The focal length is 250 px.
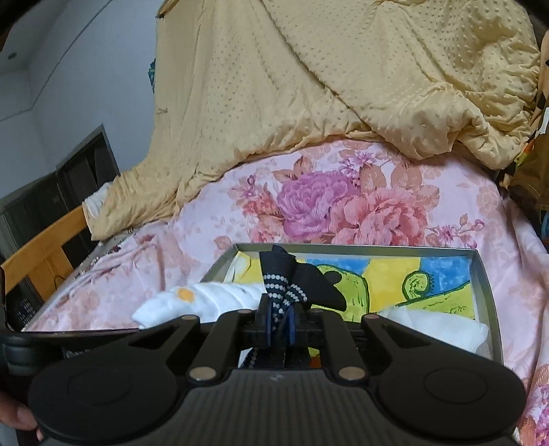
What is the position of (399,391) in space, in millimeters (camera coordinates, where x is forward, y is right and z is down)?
(46, 28, 35)

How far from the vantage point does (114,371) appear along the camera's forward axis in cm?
4.9

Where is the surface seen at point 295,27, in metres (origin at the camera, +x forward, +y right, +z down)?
(0.488, 0.045, -0.545)

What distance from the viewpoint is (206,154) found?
1.765 feet

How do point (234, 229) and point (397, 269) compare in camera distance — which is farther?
point (234, 229)

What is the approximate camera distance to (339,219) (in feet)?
1.202

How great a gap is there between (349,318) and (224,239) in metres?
0.245

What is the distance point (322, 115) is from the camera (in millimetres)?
424

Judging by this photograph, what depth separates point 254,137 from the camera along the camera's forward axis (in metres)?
0.470

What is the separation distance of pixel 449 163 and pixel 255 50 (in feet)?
1.821

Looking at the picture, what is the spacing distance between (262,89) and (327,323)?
58.3cm

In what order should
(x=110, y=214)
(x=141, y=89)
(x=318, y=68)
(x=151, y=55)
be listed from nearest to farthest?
(x=318, y=68), (x=110, y=214), (x=151, y=55), (x=141, y=89)

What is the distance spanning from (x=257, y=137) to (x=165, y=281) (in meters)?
0.313

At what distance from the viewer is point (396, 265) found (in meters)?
0.292

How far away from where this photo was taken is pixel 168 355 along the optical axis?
0.061 metres

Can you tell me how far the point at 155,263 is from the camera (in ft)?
1.338

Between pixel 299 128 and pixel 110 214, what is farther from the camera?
pixel 110 214

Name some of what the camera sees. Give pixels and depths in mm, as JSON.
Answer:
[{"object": "yellow blanket", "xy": [309, 86], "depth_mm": 488}, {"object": "dark dotted sock", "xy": [288, 285], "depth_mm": 132}]
